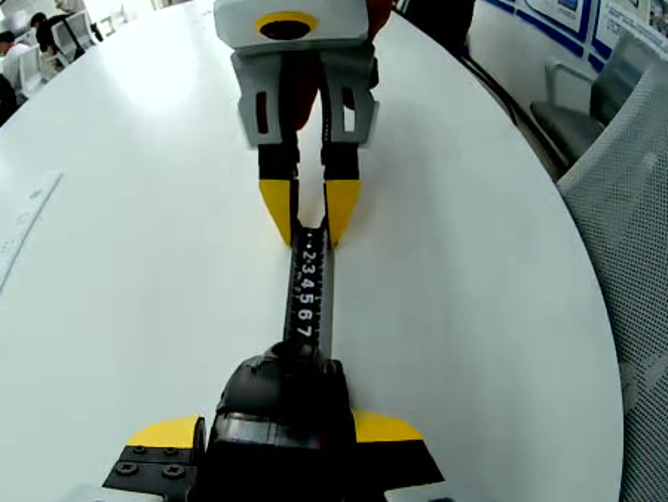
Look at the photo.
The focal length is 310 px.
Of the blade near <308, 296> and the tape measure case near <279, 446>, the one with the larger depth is the blade.
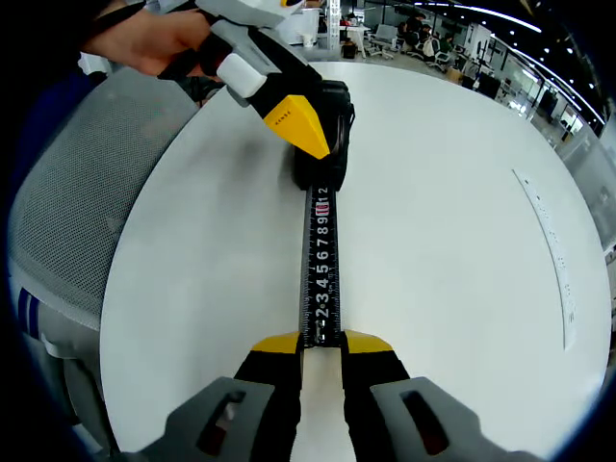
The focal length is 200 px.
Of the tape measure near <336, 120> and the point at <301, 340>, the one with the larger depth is the tape measure near <336, 120>.
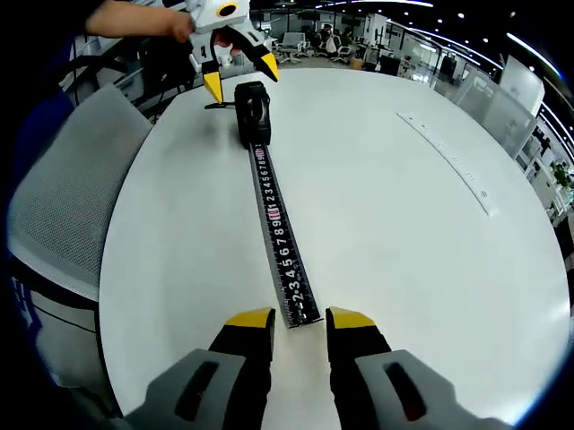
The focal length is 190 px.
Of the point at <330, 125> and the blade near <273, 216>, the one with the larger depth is the point at <330, 125>.
